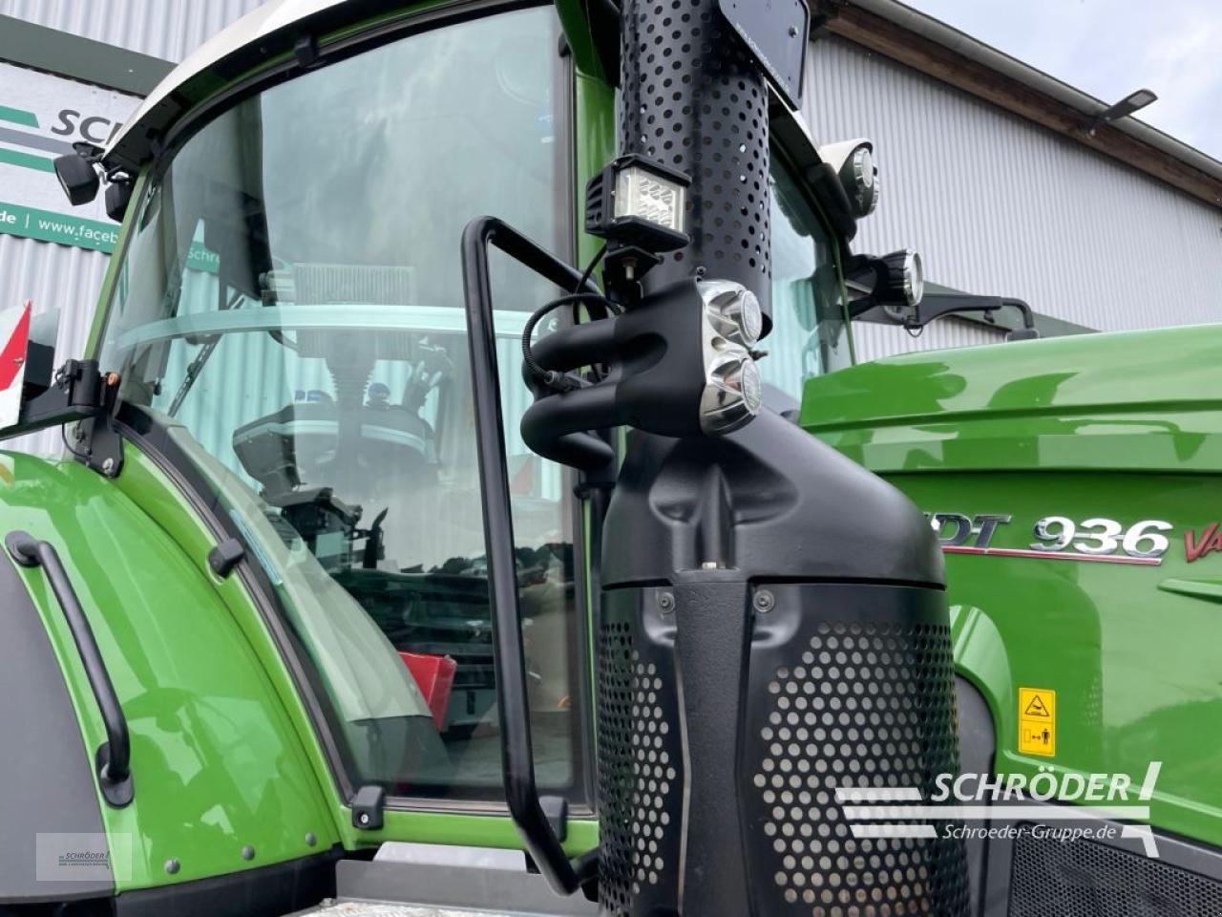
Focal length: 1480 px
Find the depth of the twin round headlight at (729, 356). Roughly 2.0 metres.
Verify: the black wire cable at (555, 305) has smaller depth from the camera than the cab window glass at (373, 380). Yes.
Which would the camera see as farther away: the black handrail at (501, 540) or the red object inside cab at (432, 681)? The red object inside cab.
Report the depth value at pixel (823, 519). Roughly 2.0 metres.
Which of these two is further from the camera: pixel (749, 128), pixel (1021, 471)? Pixel (1021, 471).
camera to pixel (413, 166) distance pls Roughly 2.9 metres.
